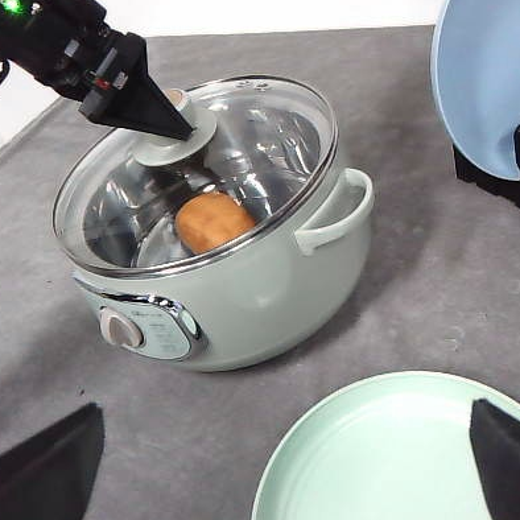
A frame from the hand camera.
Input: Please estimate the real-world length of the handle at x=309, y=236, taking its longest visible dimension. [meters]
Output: 0.071m
